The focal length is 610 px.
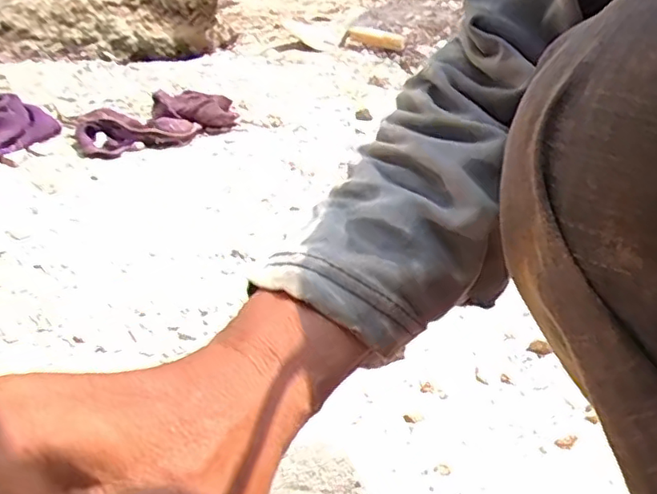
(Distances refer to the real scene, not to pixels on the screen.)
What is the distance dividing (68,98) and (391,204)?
1036mm

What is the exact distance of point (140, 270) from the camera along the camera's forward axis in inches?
25.17

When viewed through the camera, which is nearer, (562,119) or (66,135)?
(562,119)

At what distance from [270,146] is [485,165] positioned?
2.341ft

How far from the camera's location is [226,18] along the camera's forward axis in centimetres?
177.9

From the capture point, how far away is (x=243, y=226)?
0.736 metres

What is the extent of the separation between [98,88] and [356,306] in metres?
1.111

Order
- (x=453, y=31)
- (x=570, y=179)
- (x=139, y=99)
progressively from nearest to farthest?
(x=570, y=179) → (x=139, y=99) → (x=453, y=31)

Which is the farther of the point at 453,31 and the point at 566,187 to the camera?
the point at 453,31

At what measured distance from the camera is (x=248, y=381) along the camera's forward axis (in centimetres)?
18.6

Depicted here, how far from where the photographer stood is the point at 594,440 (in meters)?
0.493

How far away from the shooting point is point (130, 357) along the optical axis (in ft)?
1.725

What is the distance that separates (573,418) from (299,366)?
1.307 ft

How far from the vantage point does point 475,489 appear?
17.66 inches

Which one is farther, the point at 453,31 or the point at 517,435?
the point at 453,31

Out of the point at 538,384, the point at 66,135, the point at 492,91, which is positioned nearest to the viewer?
the point at 492,91

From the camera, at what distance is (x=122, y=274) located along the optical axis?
63.0cm

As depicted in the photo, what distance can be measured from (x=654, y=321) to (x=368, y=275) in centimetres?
9.0

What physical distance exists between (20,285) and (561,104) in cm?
55.2

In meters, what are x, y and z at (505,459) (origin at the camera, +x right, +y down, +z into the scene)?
(0.138, 0.165, 0.478)

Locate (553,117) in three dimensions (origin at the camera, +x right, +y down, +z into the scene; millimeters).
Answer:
(61, -35, 166)

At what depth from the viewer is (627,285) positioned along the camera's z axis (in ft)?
0.511

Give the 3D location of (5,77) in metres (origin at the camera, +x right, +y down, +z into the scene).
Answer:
(-0.631, -0.331, 1.196)
